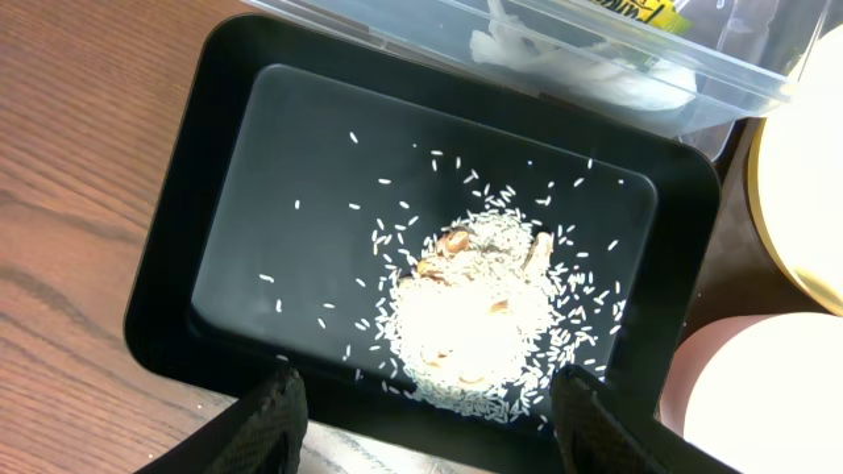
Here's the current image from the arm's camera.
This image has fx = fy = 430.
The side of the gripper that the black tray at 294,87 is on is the left.
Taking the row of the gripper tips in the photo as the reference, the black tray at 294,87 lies above it.
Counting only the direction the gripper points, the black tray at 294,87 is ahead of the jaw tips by 7.4 inches.
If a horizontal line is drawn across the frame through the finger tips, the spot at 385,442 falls below it.
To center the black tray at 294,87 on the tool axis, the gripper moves 3.0 inches to the left and 1.6 inches up.
